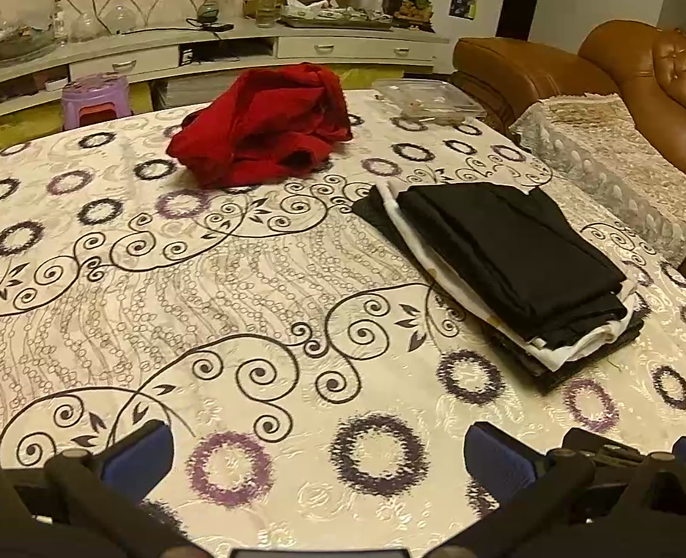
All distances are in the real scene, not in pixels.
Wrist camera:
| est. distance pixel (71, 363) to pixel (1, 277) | 16.7 centimeters |
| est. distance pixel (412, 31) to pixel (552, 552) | 264.5 centimeters |
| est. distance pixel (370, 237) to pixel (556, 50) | 172.7 centimeters |
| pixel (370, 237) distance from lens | 49.8 centimeters |
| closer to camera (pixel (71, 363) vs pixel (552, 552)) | pixel (552, 552) |
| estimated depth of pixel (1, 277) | 38.6 centimeters |
